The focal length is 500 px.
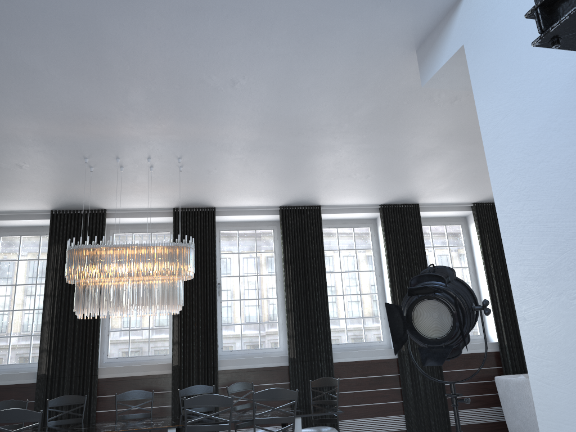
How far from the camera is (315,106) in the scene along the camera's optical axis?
4439 millimetres

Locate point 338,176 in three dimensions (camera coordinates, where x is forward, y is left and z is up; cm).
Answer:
(626, -63, 24)

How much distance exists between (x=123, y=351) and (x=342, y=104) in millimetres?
4681

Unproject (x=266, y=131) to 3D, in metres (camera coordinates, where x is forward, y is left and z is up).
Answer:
(4.88, 0.21, 0.63)

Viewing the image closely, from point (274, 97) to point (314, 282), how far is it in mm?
3547

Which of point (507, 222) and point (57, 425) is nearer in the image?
point (507, 222)

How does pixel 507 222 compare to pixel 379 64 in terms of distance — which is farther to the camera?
pixel 379 64

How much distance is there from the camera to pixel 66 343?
638cm

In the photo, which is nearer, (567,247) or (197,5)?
(567,247)

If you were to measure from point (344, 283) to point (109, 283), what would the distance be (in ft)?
11.9

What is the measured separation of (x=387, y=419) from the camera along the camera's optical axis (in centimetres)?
671

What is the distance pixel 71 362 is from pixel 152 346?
1.05 metres

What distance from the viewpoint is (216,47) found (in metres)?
3.51

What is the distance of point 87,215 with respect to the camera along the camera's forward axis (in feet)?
22.6

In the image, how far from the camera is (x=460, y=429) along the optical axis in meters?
2.08

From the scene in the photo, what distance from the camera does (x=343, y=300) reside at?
746 cm

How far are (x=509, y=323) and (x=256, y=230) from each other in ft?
13.0

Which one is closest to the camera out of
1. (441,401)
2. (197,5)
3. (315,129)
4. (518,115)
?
(518,115)

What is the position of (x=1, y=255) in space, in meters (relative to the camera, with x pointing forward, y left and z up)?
(6.99, 4.01, -0.83)

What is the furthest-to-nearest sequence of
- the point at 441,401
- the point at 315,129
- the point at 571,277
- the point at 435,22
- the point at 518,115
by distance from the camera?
the point at 441,401 > the point at 315,129 > the point at 435,22 > the point at 518,115 > the point at 571,277

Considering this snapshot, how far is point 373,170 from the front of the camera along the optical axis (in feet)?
20.1

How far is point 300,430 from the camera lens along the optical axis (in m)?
4.52

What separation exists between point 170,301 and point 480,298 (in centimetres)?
508
